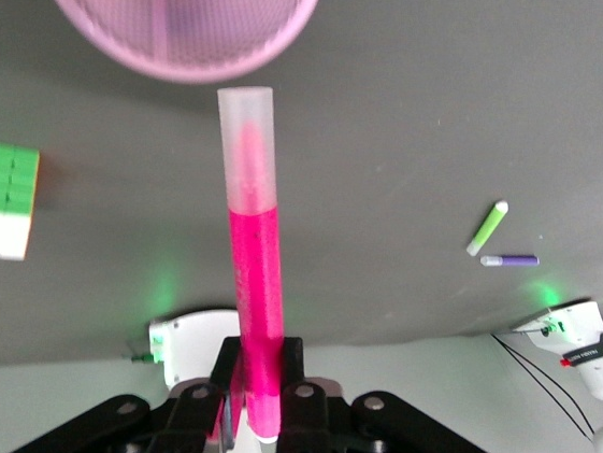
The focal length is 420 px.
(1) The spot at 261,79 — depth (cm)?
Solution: ~29.5 cm.
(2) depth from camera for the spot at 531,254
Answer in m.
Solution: ~0.729 m.
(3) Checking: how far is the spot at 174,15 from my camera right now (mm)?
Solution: ~174 mm.
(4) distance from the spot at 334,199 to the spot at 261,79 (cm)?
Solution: ~18.4 cm.
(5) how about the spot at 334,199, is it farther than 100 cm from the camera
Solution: No.
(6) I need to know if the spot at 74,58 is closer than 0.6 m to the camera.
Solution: Yes.
